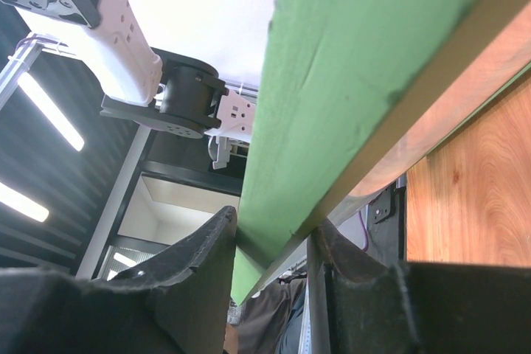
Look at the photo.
- Left/right offset of the green rail at [341, 96] with respect to the end effector (metres)? Format: JSON Count left as positive.
- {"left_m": -0.018}
